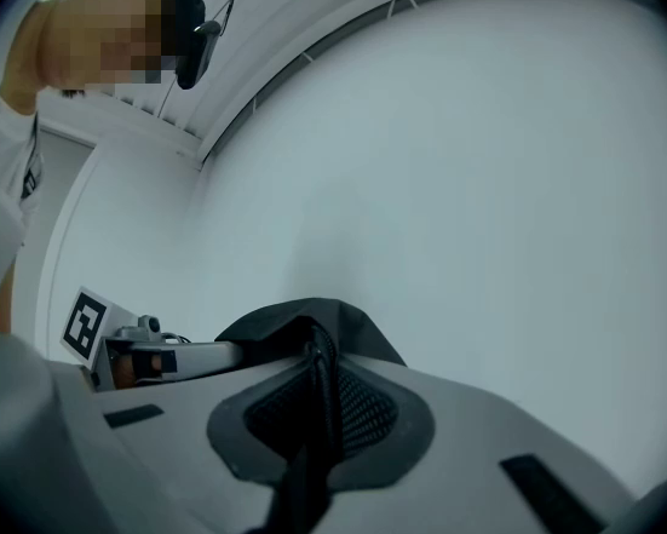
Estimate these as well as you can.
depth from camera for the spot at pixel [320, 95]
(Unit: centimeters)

62.5 cm

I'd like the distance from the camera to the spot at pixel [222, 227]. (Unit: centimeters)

84.9 cm

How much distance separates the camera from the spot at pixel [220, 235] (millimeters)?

836 mm

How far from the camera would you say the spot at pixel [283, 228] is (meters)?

0.550 m

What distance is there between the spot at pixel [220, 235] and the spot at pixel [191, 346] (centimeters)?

87.7 cm

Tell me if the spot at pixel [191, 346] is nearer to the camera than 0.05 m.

No

